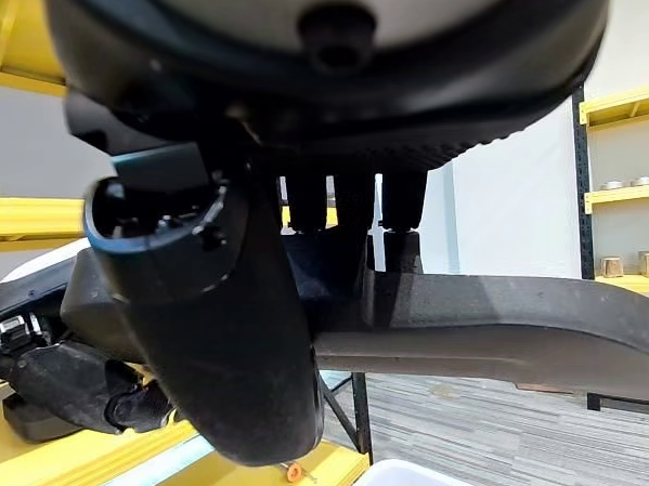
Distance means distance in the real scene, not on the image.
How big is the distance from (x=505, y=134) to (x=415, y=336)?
5.1 centimetres

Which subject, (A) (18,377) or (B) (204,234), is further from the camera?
(A) (18,377)

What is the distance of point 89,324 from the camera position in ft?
0.493

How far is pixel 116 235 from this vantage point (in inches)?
2.42

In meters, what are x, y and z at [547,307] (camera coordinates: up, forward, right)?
(-0.018, 0.090, 0.061)

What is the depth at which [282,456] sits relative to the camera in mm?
87

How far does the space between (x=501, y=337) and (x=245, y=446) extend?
2.86 inches

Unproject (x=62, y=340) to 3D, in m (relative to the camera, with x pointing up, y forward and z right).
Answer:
(-0.055, 0.180, -0.147)

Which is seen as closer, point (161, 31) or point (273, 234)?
point (161, 31)

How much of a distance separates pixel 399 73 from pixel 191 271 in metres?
0.049

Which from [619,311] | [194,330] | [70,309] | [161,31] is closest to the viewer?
[161,31]

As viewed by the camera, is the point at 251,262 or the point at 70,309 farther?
the point at 70,309

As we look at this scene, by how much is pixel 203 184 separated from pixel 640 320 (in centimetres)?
13.1

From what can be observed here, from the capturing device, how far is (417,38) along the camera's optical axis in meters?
0.046

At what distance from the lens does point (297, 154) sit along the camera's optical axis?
67 millimetres

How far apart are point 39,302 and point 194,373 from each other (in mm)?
170

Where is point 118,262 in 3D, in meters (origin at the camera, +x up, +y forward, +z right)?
(-0.004, 0.060, -0.038)

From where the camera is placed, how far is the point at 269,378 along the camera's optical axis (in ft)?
0.240

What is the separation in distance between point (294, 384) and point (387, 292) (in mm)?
35

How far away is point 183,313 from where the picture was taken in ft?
0.214

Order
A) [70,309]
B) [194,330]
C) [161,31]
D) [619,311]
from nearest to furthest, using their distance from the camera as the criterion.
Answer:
[161,31] → [194,330] → [619,311] → [70,309]

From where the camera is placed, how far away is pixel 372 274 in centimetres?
9.7

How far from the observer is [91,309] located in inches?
5.62
